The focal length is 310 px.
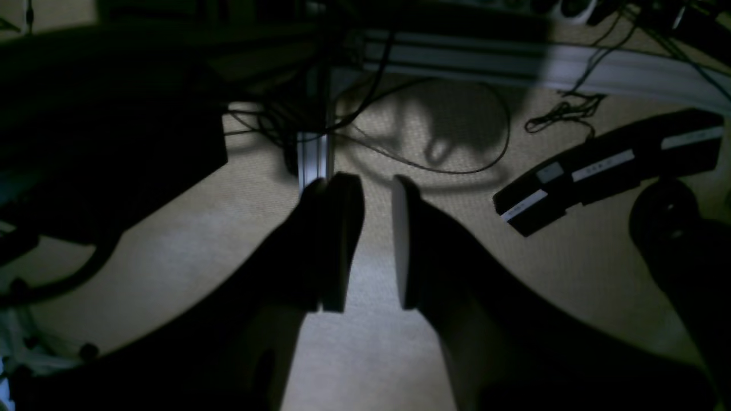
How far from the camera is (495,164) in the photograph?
32.82 inches
